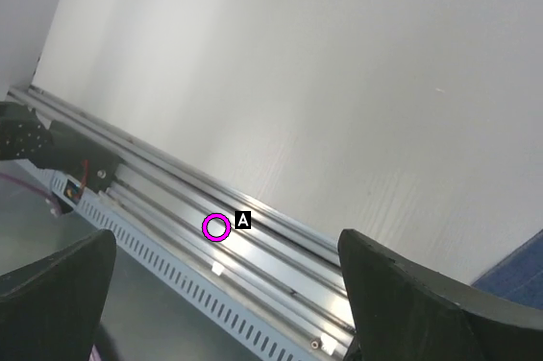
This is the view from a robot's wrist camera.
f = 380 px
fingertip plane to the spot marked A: 18 cm
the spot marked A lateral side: left
